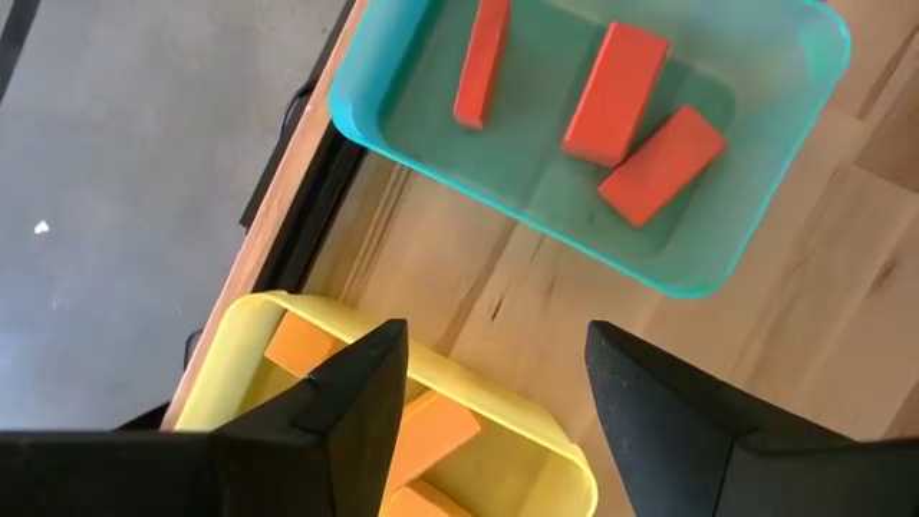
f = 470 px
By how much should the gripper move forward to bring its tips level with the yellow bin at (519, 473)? 11.3 cm.
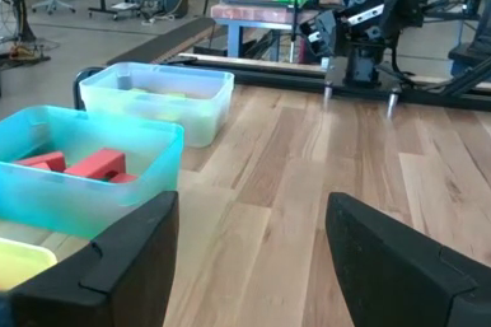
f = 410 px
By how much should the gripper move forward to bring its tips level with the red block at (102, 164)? 28.1 cm.
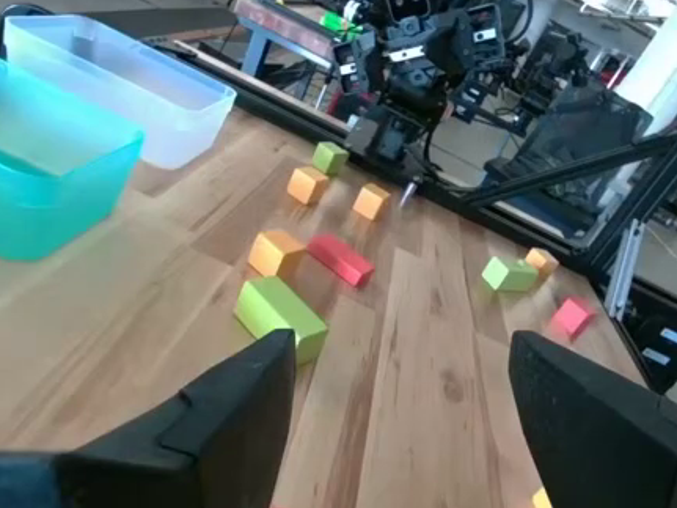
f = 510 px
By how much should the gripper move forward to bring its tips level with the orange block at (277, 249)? 28.3 cm.
